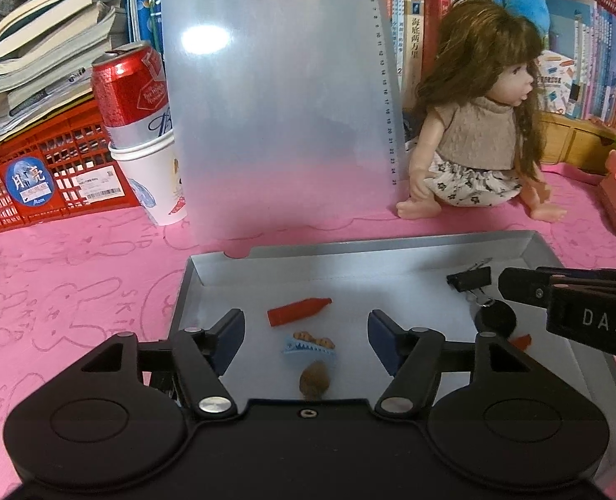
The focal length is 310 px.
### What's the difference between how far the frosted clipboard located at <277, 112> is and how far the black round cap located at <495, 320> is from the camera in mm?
74mm

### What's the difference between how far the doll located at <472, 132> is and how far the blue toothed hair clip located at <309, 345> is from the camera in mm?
92mm

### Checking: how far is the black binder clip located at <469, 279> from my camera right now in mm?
219mm

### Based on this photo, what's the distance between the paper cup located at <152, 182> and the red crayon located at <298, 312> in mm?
183mm

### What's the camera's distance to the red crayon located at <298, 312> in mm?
215mm

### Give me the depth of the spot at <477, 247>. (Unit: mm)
236mm

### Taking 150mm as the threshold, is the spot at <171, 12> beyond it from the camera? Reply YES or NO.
YES

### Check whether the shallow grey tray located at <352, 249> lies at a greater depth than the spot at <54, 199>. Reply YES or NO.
NO

